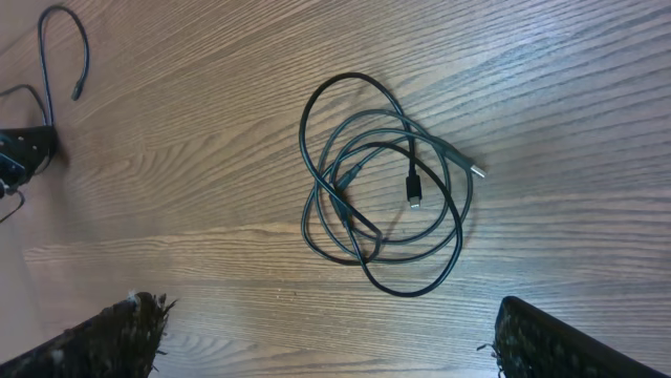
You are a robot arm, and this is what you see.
Along the camera's viewing axis, pixel column 462, row 109 is 288 mm out.
Along the camera's viewing axis, pixel column 543, row 55 is 255 mm out.
Along the camera's viewing axis, pixel column 249, row 176 is 410 mm out.
Along the camera's viewing axis, pixel column 648, row 74 is 231 mm out.
Along the camera's viewing axis, pixel column 375, row 110 is 320 mm out.
Along the camera's viewing axis, pixel column 574, row 354 is 67 mm out.
Pixel column 585, row 74 lies at roughly 246 mm from the camera.
Straight-line distance, pixel column 574, row 354 to pixel column 585, row 74: 253 mm.
